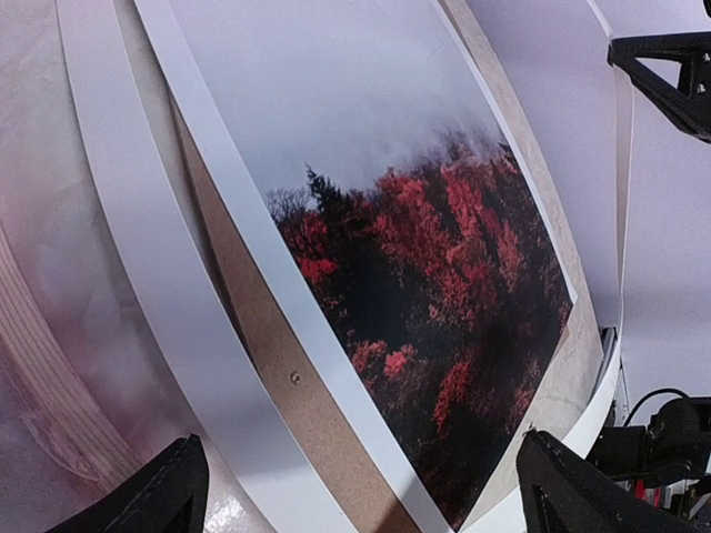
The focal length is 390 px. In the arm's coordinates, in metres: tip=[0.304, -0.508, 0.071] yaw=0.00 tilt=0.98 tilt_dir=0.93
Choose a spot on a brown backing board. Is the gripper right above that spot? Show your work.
Brown backing board: at (278, 378)
Where the gripper would land: (259, 434)
Error right in the image: about 0.008 m
Error up in the image: about 0.022 m
Image right, in the arm's axes = (cos(yaw), sin(yaw)) = (cos(0.00), sin(0.00)) = (1.000, 0.000)
Image up, in the arm's axes = (-sin(yaw), cos(yaw)) = (0.000, 1.000)
Move = error right * image right + error up * image up = 0.008 * (1.000, 0.000) + 0.022 * (0.000, 1.000) = (0.008, 0.022) m
New position = tip + move = (0.304, -0.508) + (0.008, 0.022) = (0.312, -0.486) m
Distance to move = sqrt(0.008^2 + 0.022^2) = 0.023 m
Lined up (within 0.02 m)? 0.023 >= 0.02, so no
